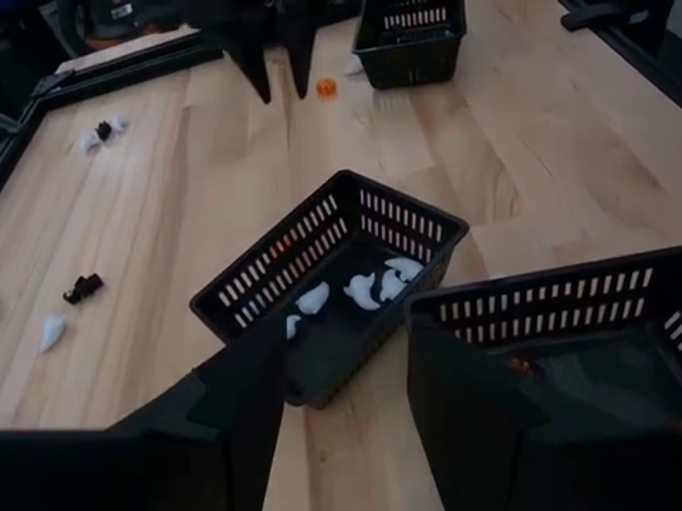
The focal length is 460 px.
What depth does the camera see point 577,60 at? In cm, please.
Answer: roughly 46.5 cm
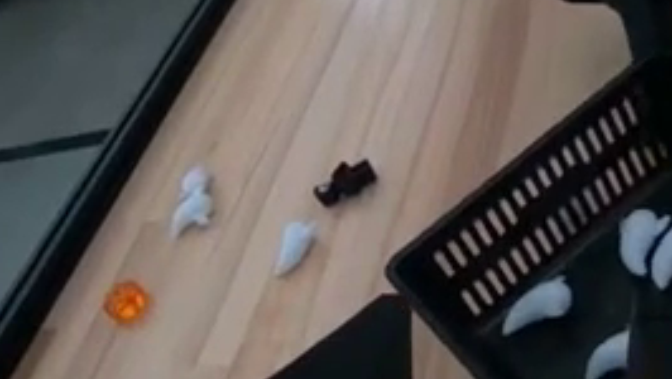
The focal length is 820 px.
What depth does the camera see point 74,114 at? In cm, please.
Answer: roughly 276.1 cm
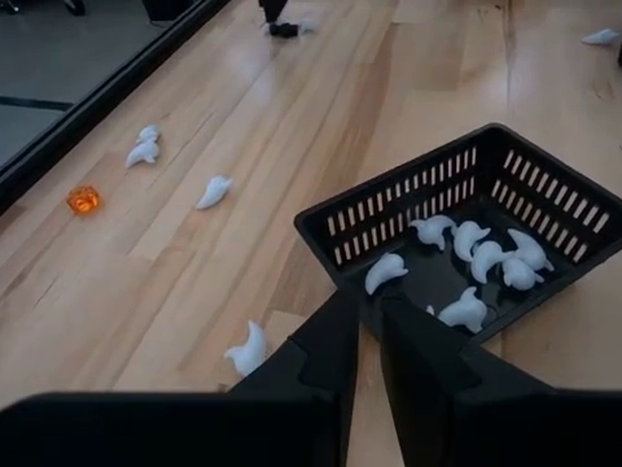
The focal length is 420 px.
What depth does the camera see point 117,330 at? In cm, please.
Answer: roughly 26.1 cm
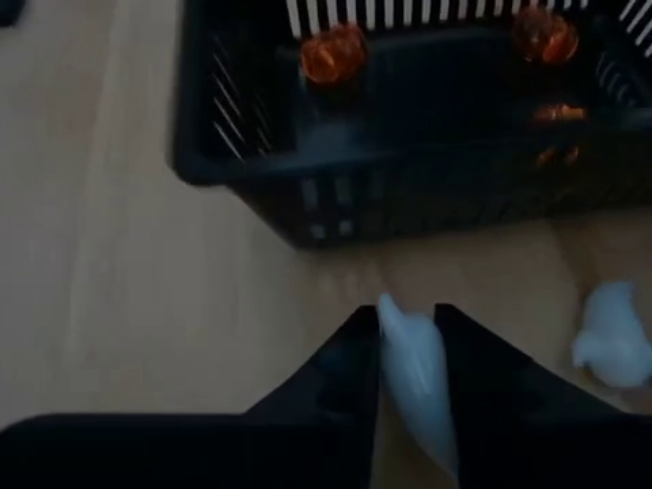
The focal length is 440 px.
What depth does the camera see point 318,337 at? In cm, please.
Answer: roughly 11.9 cm
